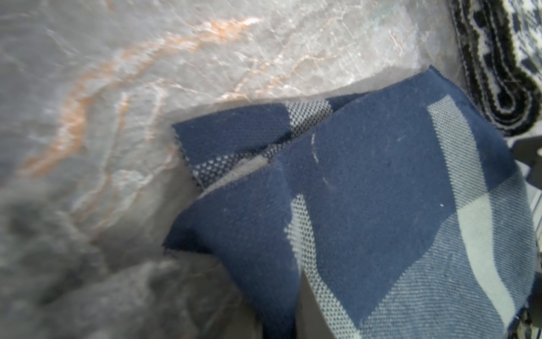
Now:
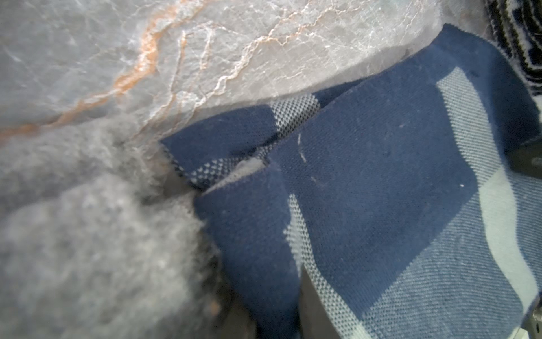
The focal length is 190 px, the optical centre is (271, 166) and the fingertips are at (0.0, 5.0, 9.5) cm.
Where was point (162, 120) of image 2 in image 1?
[91, 211]
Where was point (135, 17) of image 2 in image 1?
[54, 79]
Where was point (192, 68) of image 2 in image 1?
[135, 139]
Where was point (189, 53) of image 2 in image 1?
[131, 121]
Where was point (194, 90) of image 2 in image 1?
[137, 167]
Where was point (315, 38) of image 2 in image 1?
[290, 91]
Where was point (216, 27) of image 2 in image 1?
[169, 86]
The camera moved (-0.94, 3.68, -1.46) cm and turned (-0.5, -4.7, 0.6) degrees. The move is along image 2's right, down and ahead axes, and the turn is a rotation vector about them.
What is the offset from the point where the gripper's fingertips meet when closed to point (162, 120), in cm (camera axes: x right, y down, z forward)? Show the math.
In image 1: (91, 211)
Lens distortion: small
Without the rotation = (91, 211) rotated by (0.5, 4.7, -0.6) degrees = (119, 208)
Disparity in y = 208 - 120 = 88 px
Pixels from centre = 208 - 166 = 42 px
Depth = (focal length × move down - pixels from centre × move ahead) / disparity = (190 × 3.68 - 42 × (-1.46)) / 88 = (699.2 - (-61.32)) / 88 = 760.52 / 88 = 8.6 cm
Right of the camera = (x - centre x) × depth / focal length = (162 - 271) × 8.6 / 190 = -4.9 cm
Down from the camera = (y - centre y) × depth / focal length = (120 - 166) × 8.6 / 190 = -2.1 cm
From the fingertips = (right, down, depth) - fingertips = (-4.9, -2.1, 8.6) - (0.0, 5.0, 9.5) = (-4.9, -7.1, -0.9) cm
Would the fingertips close on that exact spot? no
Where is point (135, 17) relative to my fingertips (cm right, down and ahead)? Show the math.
In image 1: (54, 79)
Lens distortion: small
Without the rotation = (54, 79) rotated by (0.5, 4.7, -0.6) degrees = (85, 86)
Disparity in y = 86 - 17 = 69 px
Pixels from centre = 86 - 166 = -80 px
Depth = (focal length × move down - pixels from centre × move ahead) / disparity = (190 × 3.68 - (-80) × (-1.46)) / 69 = (699.2 - 116.8) / 69 = 582.4 / 69 = 8.4 cm
Right of the camera ≈ -6.1 cm
Down from the camera ≈ -6.2 cm
From the fingertips = (right, down, depth) - fingertips = (-6.1, -6.2, 8.4) - (0.0, 5.0, 9.5) = (-6.1, -11.2, -1.1) cm
Would the fingertips close on that exact spot? no
